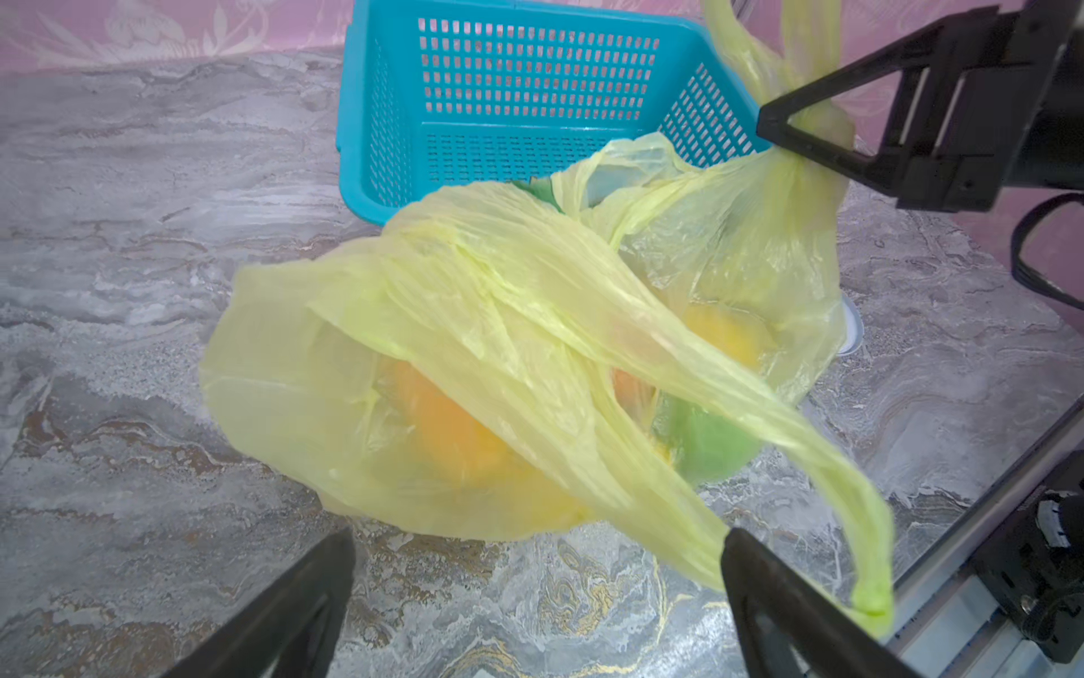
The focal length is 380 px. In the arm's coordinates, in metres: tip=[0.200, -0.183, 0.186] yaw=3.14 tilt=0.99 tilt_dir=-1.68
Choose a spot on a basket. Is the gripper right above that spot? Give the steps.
Basket: pixel (487, 90)
Spot straight below the gripper: (490, 560)
Gap right in the image ≈ -0.028 m
Gap up in the image ≈ 0.412 m
Image right, in the arm's axes = (cos(yaw), sin(yaw)) = (cos(3.14), sin(3.14)) = (-1.000, 0.002)
Image up, in the arm's axes = (-sin(yaw), cos(yaw)) = (-0.002, -1.000)
Move = gap right × image right + gap up × image up = -0.028 × (-1.000, 0.002) + 0.412 × (-0.002, -1.000) = (0.027, -0.412) m
Target = tip + move = (0.200, -0.183) + (0.027, -0.412) = (0.227, -0.595) m
Distance to move = √(0.027² + (-0.412)²) = 0.413 m
Lined up (within 0.02 m)? 0.413 ≥ 0.02, so no
